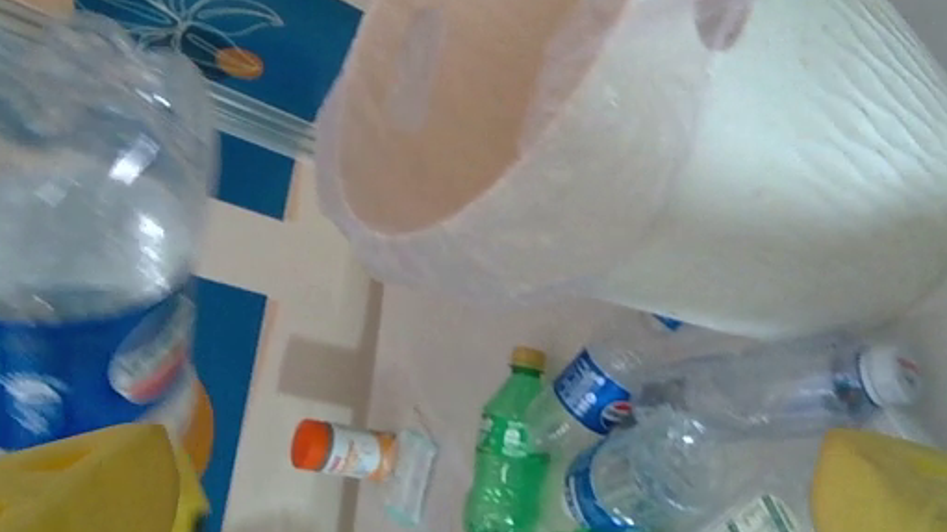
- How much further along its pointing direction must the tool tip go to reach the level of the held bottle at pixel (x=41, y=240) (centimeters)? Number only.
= 5.3
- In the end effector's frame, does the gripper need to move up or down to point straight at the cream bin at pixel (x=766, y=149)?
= down
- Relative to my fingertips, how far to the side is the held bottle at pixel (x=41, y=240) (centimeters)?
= left by 8.8
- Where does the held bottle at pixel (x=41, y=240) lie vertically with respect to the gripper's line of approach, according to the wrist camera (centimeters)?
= up by 0.2
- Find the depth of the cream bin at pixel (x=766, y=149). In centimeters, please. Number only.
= 29.7
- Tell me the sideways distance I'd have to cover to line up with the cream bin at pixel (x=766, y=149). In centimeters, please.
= right by 11.2
